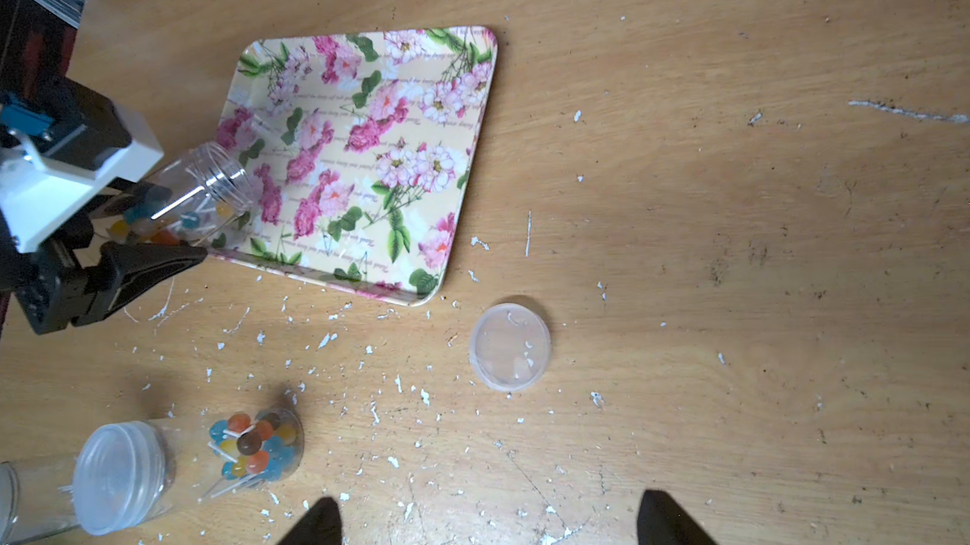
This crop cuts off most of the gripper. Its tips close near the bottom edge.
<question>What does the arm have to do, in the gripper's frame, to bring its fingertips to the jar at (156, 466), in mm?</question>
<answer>Using the gripper's own axes, the move from the fingertips to the jar at (156, 466) is 187 mm to the left, 98 mm down and 96 mm forward.</answer>
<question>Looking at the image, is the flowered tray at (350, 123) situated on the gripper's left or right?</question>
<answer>From what I can see, left.</answer>
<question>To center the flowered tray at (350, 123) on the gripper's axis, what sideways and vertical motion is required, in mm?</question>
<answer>In gripper coordinates, pointing the fingers straight at the flowered tray at (350, 123) calls for a shift of 122 mm to the left and 53 mm up.</answer>
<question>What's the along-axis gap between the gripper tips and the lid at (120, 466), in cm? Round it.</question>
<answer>That'd be 9 cm.</answer>
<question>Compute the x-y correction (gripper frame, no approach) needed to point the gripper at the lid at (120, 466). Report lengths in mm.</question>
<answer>To center the lid at (120, 466) on the tool axis, the gripper moves 204 mm to the left and 94 mm down.</answer>
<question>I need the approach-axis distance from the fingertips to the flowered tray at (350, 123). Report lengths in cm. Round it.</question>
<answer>Approx. 32 cm.</answer>
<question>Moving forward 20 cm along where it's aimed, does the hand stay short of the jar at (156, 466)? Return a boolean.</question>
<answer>False</answer>
